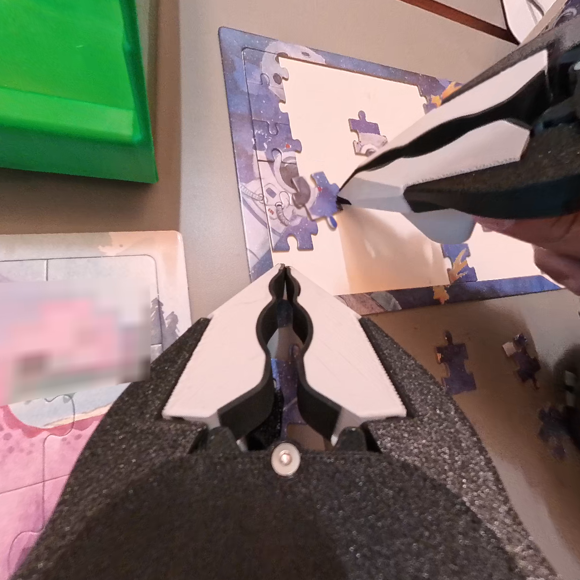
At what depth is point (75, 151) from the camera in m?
0.101

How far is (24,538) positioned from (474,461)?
0.512 feet

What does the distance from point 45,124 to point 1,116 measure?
1.2 centimetres

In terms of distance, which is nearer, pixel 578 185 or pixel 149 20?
pixel 578 185

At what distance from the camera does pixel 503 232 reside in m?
0.111

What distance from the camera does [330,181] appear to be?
0.183m

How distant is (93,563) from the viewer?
38mm

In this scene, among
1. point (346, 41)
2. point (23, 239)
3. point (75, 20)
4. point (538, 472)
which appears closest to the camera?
point (23, 239)

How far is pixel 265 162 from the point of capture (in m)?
0.171

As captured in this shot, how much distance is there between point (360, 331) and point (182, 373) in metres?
0.059

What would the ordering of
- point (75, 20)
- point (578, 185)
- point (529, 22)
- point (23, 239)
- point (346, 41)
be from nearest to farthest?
point (578, 185)
point (23, 239)
point (75, 20)
point (346, 41)
point (529, 22)

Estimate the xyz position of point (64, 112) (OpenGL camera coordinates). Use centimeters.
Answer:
(-7.9, 6.2, -9.1)

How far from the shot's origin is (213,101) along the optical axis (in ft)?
0.559

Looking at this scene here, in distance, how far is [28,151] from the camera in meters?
0.099

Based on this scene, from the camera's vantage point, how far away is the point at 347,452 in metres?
0.052

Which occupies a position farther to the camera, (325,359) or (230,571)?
(325,359)

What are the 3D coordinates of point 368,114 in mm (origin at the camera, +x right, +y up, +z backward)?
(64, 142, -210)

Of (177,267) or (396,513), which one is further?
(177,267)

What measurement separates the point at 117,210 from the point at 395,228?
0.178 m

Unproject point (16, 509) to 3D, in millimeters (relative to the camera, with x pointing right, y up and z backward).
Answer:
(-105, -84, -96)

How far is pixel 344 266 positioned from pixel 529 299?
0.172 meters

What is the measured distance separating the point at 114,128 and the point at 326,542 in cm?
13.3

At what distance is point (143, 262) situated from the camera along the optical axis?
0.133 m
